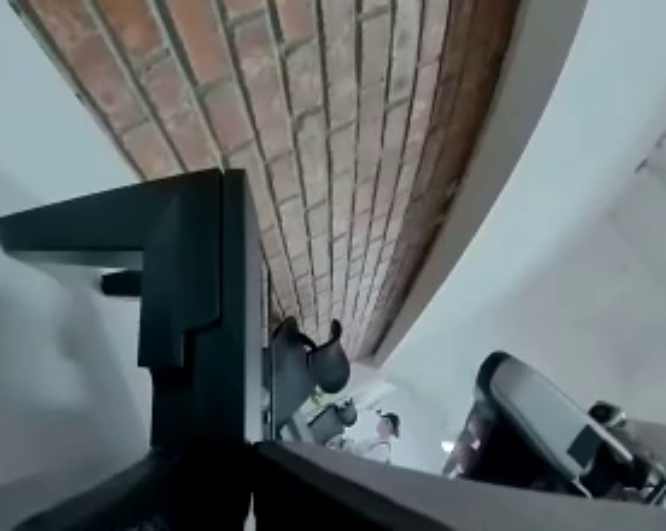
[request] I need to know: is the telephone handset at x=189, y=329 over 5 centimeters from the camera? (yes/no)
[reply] Yes
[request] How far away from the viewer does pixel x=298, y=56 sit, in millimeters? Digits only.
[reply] 447
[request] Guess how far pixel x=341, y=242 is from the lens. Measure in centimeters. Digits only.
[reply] 97.6
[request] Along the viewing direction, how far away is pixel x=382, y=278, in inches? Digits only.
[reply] 55.0
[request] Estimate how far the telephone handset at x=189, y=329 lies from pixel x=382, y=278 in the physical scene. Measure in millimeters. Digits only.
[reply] 1314
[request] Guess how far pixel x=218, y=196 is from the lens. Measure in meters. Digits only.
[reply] 0.111
